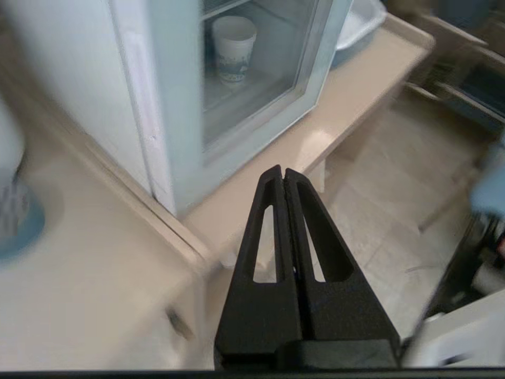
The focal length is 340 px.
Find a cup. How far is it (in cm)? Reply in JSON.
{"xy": [235, 32], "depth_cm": 59.6}
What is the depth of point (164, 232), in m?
0.500
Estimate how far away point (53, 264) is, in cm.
48.5
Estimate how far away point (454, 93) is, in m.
1.820
